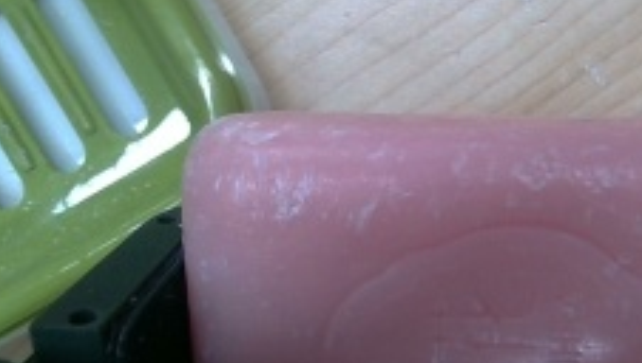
Work out how far the pink soap bar at (509, 316) is from the camera's viewpoint. (in centimeters) I'd estimate 6.8 cm.
What distance separates pixel (447, 58) from pixel (271, 83), in centimeters? Roughly 4.3 cm.
